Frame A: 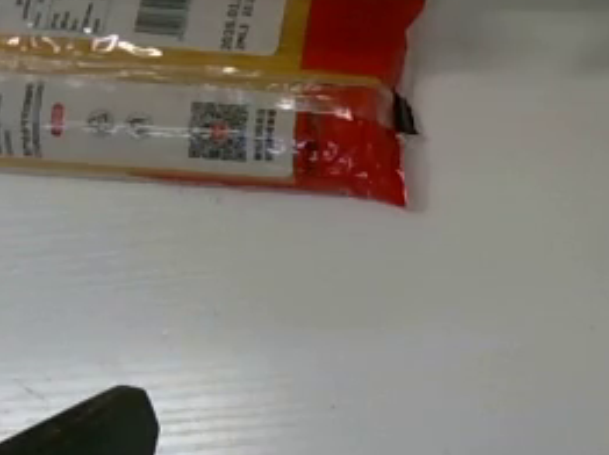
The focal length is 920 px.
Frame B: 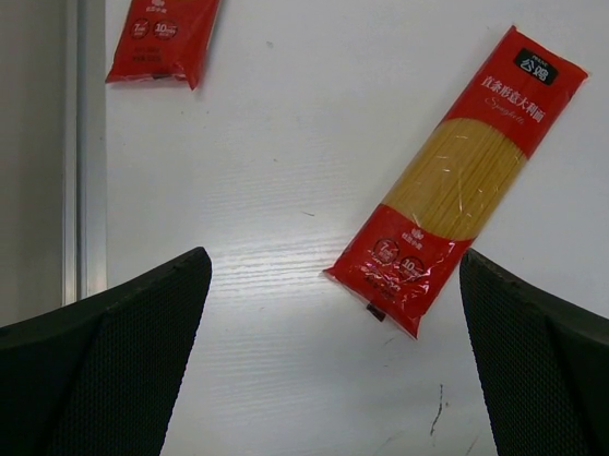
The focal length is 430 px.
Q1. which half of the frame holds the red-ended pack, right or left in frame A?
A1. Left.

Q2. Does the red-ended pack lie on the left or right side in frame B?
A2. Right.

